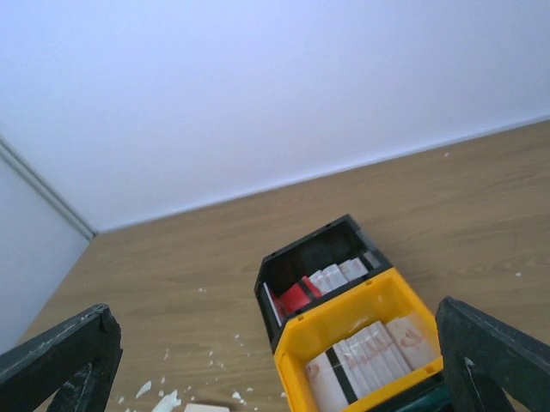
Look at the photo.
Let me know the depth of pixel 352,201.
(A) 63 centimetres (B) 101 centimetres (C) 39 centimetres
=> (A)
Would you say pixel 191,173 sits under 200 centimetres away from the camera?
(A) No (B) Yes
=> (B)
Give me the range from the camera to pixel 474,153.
(A) 59 centimetres (B) 22 centimetres (C) 36 centimetres (D) 98 centimetres
=> (A)
I want to know how far pixel 137,122 is from the camera.
(A) 73 centimetres (B) 35 centimetres (C) 16 centimetres
=> (A)
How far into the scene is pixel 258,333, counting from the camera?
(A) 49 centimetres (B) 93 centimetres (C) 26 centimetres
=> (A)
Work out whether pixel 161,185 or pixel 412,37 is the more distant one.
(A) pixel 412,37 (B) pixel 161,185
=> (B)
